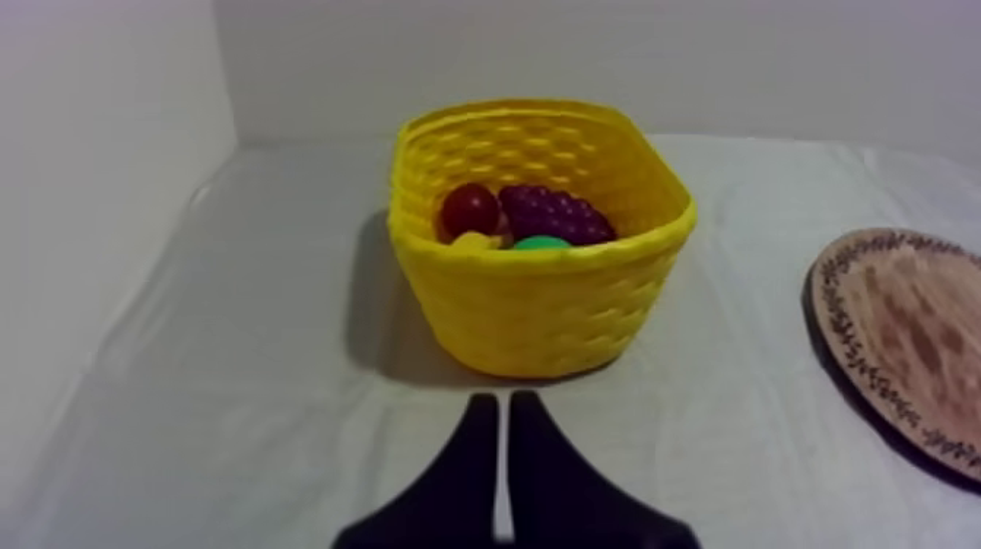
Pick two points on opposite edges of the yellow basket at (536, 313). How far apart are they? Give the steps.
True size ≈ 16.9 cm
Opposite edges: (391, 238), (685, 238)
Size in the image = 685 - 391 = 294 px
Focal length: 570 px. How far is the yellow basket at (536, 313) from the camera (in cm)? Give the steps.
Depth = focal length · true size / size in the image = 570 · 16.9 / 294 = 32.8 cm
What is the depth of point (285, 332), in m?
0.418
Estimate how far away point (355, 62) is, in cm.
65.8
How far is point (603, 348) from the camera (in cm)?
35.7
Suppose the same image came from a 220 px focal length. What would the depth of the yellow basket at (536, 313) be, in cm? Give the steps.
Depth = focal length · true size / size in the image = 220 · 16.9 / 294 = 12.6 cm
